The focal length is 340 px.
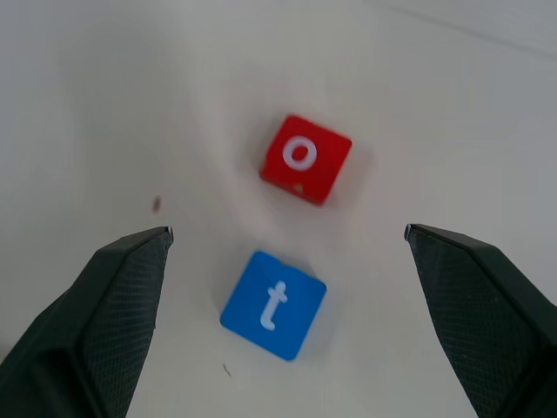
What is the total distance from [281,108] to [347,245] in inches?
3.05

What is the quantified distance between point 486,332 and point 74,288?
0.081 meters

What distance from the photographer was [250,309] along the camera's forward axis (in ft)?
0.449

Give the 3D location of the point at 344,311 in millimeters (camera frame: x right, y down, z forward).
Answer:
(30, 43, 146)

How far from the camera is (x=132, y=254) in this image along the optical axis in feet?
0.253

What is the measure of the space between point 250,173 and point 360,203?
0.179 ft

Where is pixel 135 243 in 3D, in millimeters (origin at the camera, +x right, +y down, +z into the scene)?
(-33, 8, 82)

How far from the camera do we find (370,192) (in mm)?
162

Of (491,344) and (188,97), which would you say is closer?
(491,344)

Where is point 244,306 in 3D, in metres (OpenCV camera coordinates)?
(-0.011, 0.039, 0.137)

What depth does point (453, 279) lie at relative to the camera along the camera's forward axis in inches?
3.12

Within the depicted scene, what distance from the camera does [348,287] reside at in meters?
0.149

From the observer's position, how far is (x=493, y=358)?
65 mm

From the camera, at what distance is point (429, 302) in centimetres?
9.3

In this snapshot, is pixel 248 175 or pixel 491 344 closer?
pixel 491 344

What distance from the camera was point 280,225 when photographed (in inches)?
6.26

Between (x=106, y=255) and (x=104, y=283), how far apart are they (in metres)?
0.010

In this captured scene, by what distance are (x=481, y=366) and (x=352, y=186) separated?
0.104m

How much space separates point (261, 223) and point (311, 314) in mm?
47

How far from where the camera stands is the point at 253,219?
0.162 metres

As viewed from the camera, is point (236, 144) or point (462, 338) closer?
point (462, 338)
